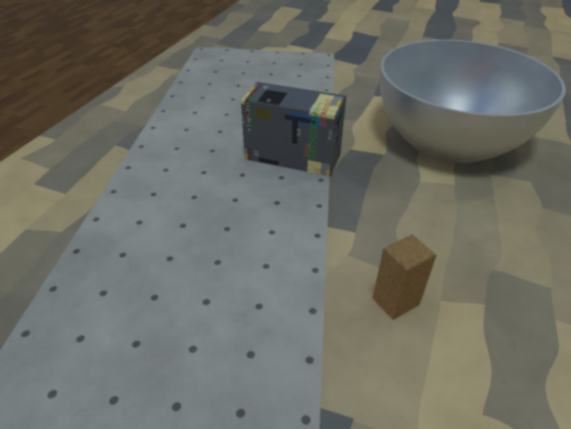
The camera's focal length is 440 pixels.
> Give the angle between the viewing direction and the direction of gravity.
48°.
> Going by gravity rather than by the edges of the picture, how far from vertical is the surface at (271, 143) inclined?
0°.
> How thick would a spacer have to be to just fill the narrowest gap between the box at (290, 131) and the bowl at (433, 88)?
4 centimetres.
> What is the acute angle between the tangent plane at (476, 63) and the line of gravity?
13°.
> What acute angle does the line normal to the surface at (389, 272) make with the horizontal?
0°.
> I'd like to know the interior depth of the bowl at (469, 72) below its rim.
7 centimetres.
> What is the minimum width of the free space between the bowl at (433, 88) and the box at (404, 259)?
14 centimetres.
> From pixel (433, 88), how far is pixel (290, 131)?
21 centimetres.
